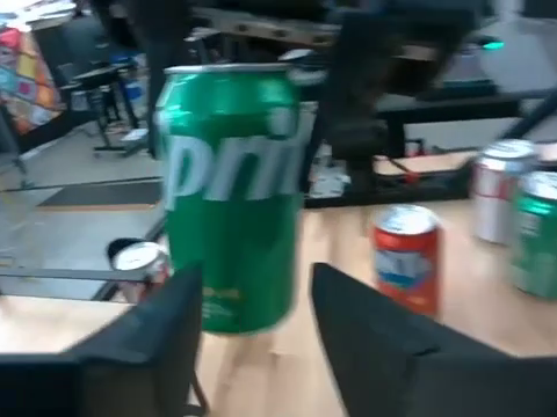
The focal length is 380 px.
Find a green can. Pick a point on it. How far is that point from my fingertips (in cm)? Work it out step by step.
Where the fingertips would meet: pixel (258, 277), depth ≈ 11.0 cm
Green can: pixel (232, 146), depth ≈ 14.1 cm
Forward = object depth - fingertip depth = 14.1 - 11.0 = 3.1 cm
Right of the fingertips ≈ -0.7 cm
Down from the fingertips ≈ -4.4 cm
Total distance = sqrt(forward^2 + right^2 + down^2) = sqrt(3.1^2 + (-0.7)^2 + (-4.4)^2) = 5.4 cm
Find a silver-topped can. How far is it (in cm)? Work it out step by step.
Pixel: (507, 158)
Edges: (478, 236), (516, 139)
Size in the image = sqrt((516 - 478)^2 + (236 - 139)^2) = 104 px
Physical size ≈ 12.9 cm
Depth = focal length * physical size / size in the image = 380 * 12.9 / 104 = 47.1 cm
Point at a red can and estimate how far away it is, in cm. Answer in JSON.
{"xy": [407, 238], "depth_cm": 35.4}
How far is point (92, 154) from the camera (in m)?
4.606
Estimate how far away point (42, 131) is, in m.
5.157
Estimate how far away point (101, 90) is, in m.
4.313
